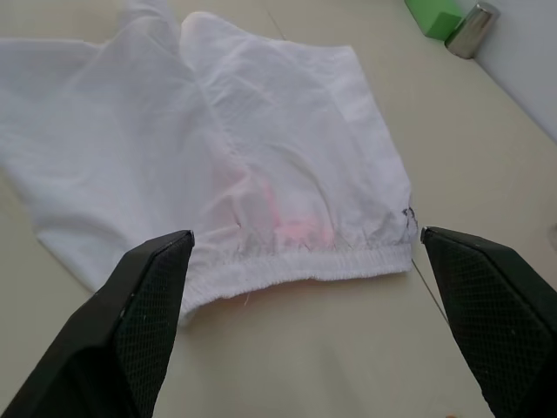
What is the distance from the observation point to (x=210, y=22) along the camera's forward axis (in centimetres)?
41.6

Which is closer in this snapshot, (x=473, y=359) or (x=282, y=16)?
(x=473, y=359)

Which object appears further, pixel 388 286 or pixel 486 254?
pixel 388 286

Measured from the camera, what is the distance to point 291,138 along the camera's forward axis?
0.348 meters

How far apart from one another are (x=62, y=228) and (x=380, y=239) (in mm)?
255

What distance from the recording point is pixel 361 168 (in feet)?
1.159

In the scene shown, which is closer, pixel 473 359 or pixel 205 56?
pixel 473 359

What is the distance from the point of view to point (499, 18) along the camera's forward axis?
590 mm

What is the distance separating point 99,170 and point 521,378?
0.949 ft

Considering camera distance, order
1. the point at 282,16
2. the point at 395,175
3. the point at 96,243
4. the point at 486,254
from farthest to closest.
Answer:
the point at 282,16 > the point at 395,175 > the point at 96,243 > the point at 486,254

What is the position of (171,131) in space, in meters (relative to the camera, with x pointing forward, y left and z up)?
(0.314, 0.094, 0.072)

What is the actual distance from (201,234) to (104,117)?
0.146 metres

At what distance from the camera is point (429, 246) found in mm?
98

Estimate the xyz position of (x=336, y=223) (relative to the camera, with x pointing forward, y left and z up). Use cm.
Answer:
(30.3, -5.4, -1.1)

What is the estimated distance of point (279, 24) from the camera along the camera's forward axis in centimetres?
48.7

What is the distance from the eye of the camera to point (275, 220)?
0.945 feet

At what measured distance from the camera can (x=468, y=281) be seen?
0.078m

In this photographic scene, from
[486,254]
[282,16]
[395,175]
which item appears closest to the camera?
[486,254]

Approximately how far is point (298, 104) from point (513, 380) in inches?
13.69

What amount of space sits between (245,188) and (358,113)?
183mm

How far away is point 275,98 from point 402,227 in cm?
18.8

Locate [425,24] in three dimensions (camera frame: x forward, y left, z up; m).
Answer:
(0.623, -0.276, 0.340)

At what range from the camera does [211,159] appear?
309 millimetres
